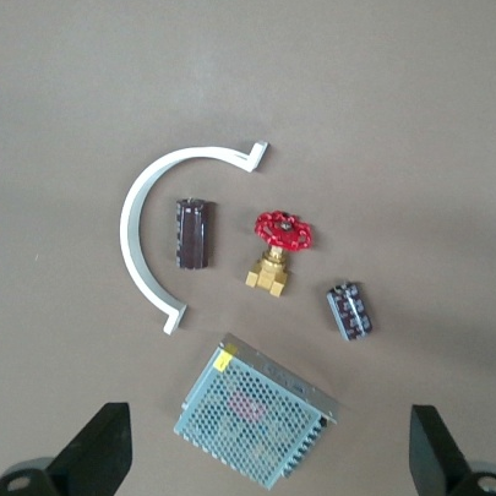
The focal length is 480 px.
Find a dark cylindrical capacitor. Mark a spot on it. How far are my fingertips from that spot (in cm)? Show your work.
Where the fingertips would meet: pixel (270, 430), depth ≈ 16.4 cm
Dark cylindrical capacitor: pixel (191, 210), depth ≈ 42.3 cm
Forward = object depth - fingertip depth = 42.3 - 16.4 = 25.9 cm
Right of the fingertips ≈ -8.6 cm
Down from the fingertips ≈ -9.9 cm
Straight-line distance = √(forward² + right² + down²) = √(25.9² + (-8.6)² + (-9.9)²) = 29.0 cm
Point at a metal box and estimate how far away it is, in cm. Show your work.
Position in the image: (251, 414)
Opposite edges: (198, 380), (308, 450)
Span in pixels = √((308 - 198)² + (450 - 380)²) = 130 px
Real span ≈ 13.0 cm
Depth = focal length · real span / span in pixels = 480 · 13.0 / 130 = 48.0 cm
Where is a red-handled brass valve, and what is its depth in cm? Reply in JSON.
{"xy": [281, 230], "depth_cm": 40.4}
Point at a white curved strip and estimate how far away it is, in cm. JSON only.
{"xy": [140, 271], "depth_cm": 44.6}
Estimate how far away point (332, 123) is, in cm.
42.2
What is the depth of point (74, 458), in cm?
11.6
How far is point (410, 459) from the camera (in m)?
0.152
